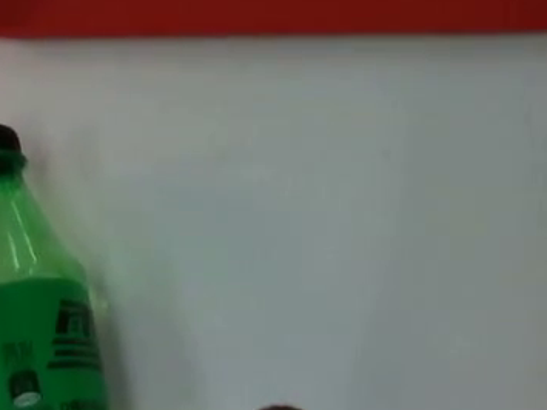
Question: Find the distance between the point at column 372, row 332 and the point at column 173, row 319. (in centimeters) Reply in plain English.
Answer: The distance of the point at column 372, row 332 from the point at column 173, row 319 is about 9.2 centimeters.

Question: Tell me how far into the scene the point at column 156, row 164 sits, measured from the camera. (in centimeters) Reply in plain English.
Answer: The camera sees the point at column 156, row 164 at a depth of 46.2 centimeters.

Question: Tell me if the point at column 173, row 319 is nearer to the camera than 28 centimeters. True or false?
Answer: false

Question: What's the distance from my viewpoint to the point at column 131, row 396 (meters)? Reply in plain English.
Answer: The camera is separated from the point at column 131, row 396 by 0.427 meters.

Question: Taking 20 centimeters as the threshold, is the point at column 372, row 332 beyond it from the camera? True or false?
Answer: true

